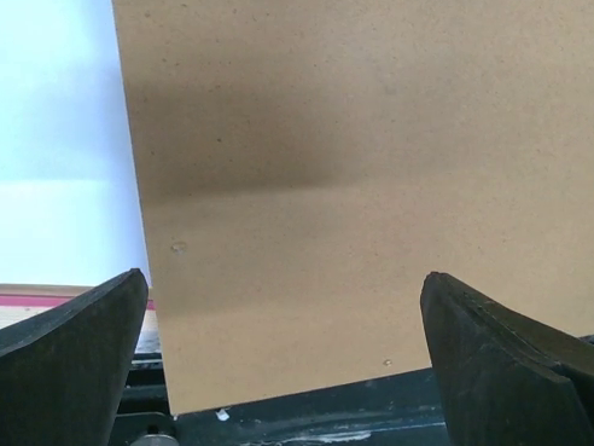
> What's the depth to point [473, 155]?
a: 20 centimetres b: 30 centimetres
a: 20 centimetres
> Give an estimate of the distance between point [432, 207] and point [137, 123].
a: 13 centimetres b: 22 centimetres c: 37 centimetres d: 64 centimetres
a: 13 centimetres
> Which one is more distant from the lens: point [432, 207] or point [303, 370]?
a: point [432, 207] b: point [303, 370]
b: point [303, 370]
> delta depth point [137, 123] vs point [580, 440]?
a: 17 centimetres b: 9 centimetres c: 5 centimetres
b: 9 centimetres
> In this picture, how far from the camera is point [482, 277]?
a: 24 centimetres b: 35 centimetres c: 52 centimetres
a: 24 centimetres
> What's the depth to point [396, 339]?
a: 12 centimetres b: 26 centimetres
b: 26 centimetres
> Quick check: how far is point [580, 440] from point [482, 277]?
a: 10 centimetres b: 5 centimetres c: 19 centimetres
c: 19 centimetres
